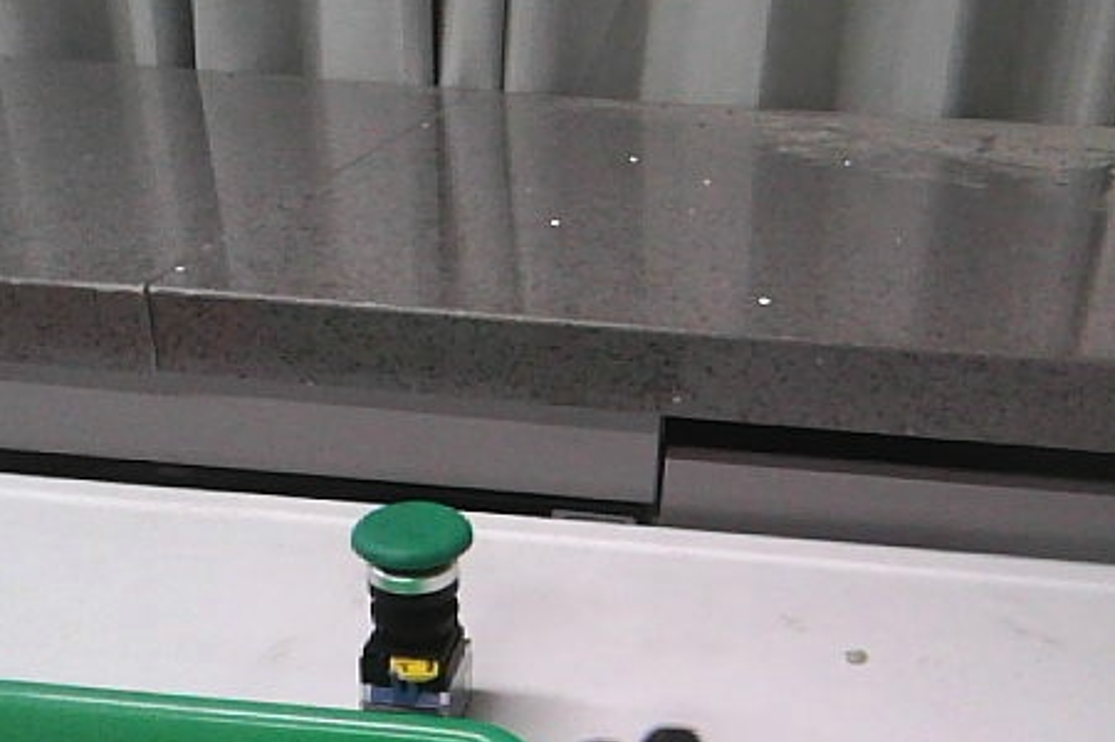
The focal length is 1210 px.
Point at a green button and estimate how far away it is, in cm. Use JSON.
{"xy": [416, 535], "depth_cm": 38.2}
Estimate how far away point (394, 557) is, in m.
0.37
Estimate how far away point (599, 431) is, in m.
0.55
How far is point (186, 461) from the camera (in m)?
0.57
